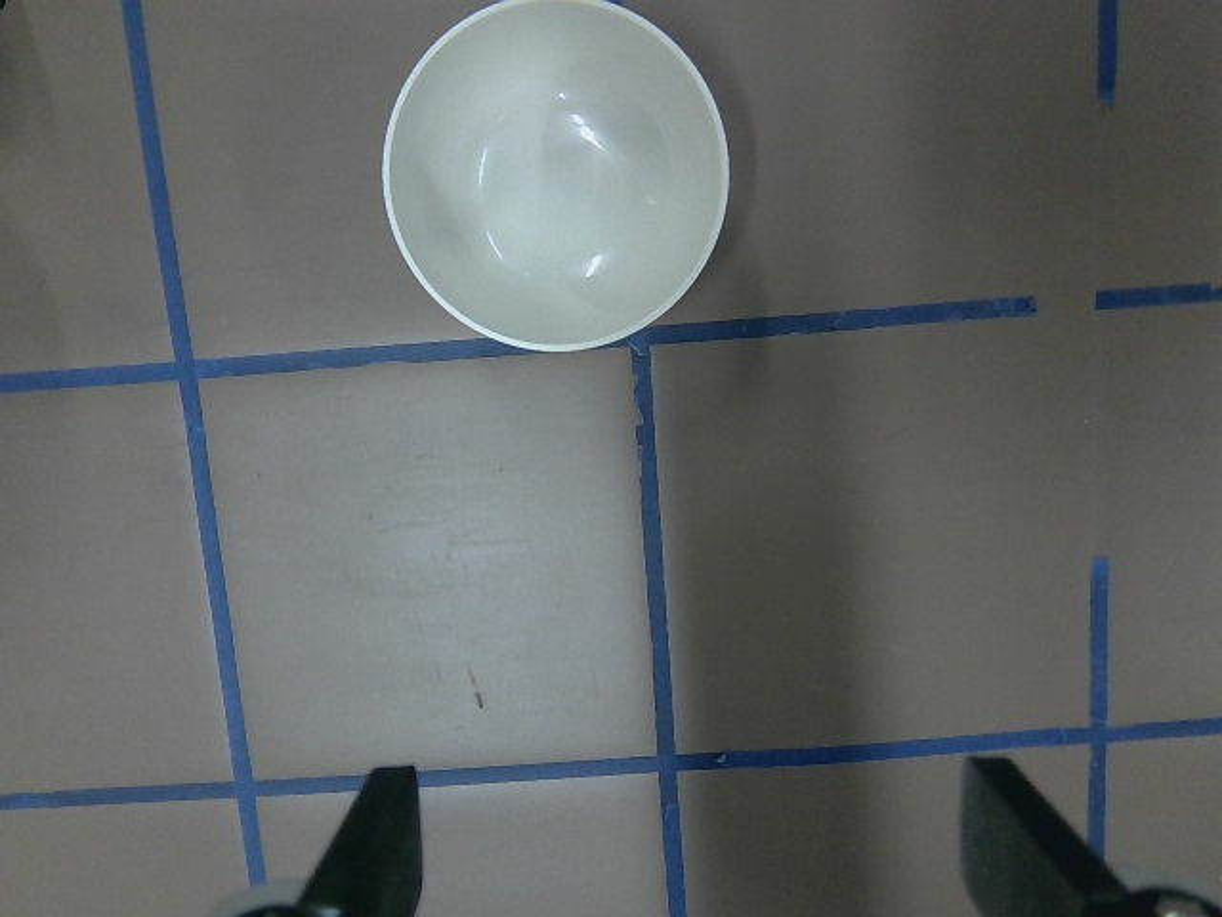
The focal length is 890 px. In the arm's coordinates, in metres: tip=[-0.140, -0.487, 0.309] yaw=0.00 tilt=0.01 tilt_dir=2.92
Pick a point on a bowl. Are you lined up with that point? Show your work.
Bowl: pixel (558, 161)
Where the gripper would land: (648, 502)
Error right in the image ≈ -0.042 m
Error up in the image ≈ 0.177 m
Image right, in the arm's axes = (cos(yaw), sin(yaw)) = (cos(0.00), sin(0.00)) = (1.000, 0.000)
Image up, in the arm's axes = (-sin(yaw), cos(yaw)) = (0.000, 1.000)
Move = error right × image right + error up × image up = -0.042 × (1.000, 0.000) + 0.177 × (0.000, 1.000) = (-0.042, 0.177) m
Target = tip + move = (-0.140, -0.487) + (-0.042, 0.177) = (-0.182, -0.310) m
Distance to move = √((-0.042)² + 0.177²) = 0.182 m
Lined up (within 0.02 m)? 0.182 ≥ 0.02, so no
